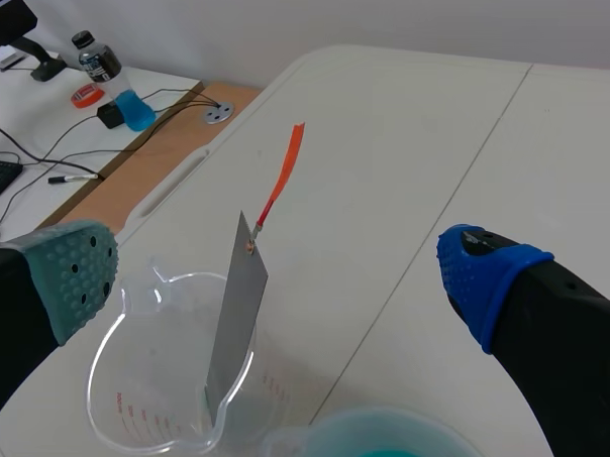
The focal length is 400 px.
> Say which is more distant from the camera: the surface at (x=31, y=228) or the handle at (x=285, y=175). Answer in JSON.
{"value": "surface at (x=31, y=228)"}
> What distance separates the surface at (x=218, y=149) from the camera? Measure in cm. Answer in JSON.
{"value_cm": 43.7}
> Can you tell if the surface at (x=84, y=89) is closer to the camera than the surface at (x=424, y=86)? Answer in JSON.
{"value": false}
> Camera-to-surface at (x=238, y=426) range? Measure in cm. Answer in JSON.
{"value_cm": 25.7}
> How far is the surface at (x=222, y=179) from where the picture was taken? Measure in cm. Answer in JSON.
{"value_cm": 40.7}
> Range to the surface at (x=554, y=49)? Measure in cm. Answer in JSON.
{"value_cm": 49.0}
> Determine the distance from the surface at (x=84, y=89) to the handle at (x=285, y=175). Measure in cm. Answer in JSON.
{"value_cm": 103.7}
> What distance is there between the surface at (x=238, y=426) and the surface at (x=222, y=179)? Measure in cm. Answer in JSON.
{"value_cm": 23.8}
